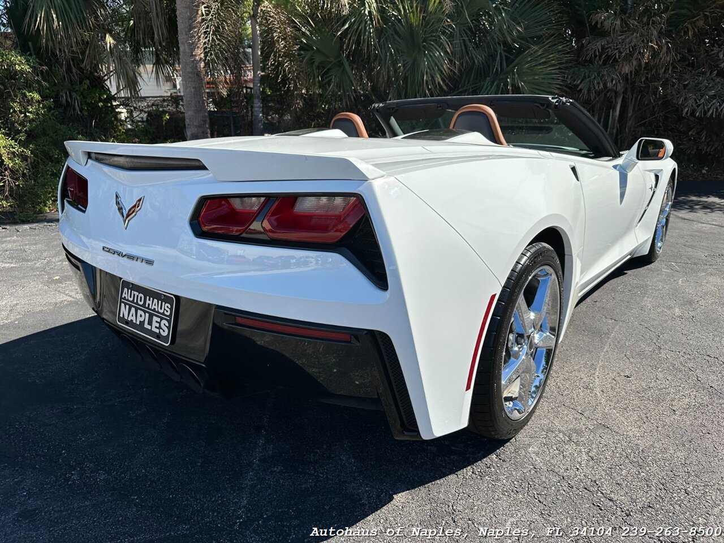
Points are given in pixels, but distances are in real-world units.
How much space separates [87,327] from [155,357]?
1.55m

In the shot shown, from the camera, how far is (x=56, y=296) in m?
3.96

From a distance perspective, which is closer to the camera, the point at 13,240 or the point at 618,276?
the point at 618,276

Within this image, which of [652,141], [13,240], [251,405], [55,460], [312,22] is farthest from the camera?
[312,22]

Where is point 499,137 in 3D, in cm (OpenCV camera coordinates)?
(73, -71, 292)

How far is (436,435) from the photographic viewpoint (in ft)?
5.57

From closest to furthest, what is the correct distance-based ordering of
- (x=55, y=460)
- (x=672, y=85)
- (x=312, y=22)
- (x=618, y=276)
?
(x=55, y=460) → (x=618, y=276) → (x=312, y=22) → (x=672, y=85)

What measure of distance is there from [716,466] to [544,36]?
859 centimetres

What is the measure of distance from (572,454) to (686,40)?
10.3 metres

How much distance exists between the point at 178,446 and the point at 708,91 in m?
10.6

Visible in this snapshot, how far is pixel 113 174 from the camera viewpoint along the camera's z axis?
2.03 m

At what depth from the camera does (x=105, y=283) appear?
2.08 metres

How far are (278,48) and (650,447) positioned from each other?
892 centimetres

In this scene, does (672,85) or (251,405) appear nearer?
(251,405)

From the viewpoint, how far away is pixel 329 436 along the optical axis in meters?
2.24

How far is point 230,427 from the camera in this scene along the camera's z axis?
2.30 m

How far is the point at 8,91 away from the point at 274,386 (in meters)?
7.32

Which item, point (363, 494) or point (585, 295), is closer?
point (363, 494)

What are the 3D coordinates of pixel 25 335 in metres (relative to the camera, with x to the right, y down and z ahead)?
(-1.97, 0.37, 3.22)

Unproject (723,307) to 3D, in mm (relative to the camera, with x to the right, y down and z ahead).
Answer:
(2429, 245, 3693)

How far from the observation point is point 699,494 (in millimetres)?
1879

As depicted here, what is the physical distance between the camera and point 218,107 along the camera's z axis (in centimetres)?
1055

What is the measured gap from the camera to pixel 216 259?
1.66m
